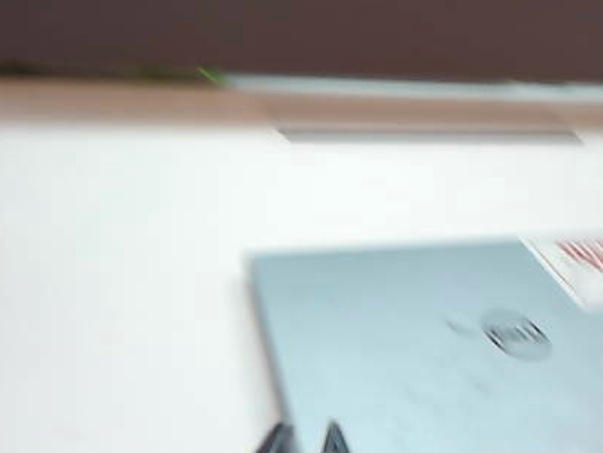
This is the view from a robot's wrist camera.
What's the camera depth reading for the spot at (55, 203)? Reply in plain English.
0.564 m from the camera.
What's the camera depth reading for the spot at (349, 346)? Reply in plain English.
0.425 m from the camera.
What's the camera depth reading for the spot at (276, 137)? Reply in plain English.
0.710 m from the camera.
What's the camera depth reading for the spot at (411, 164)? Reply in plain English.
0.695 m from the camera.
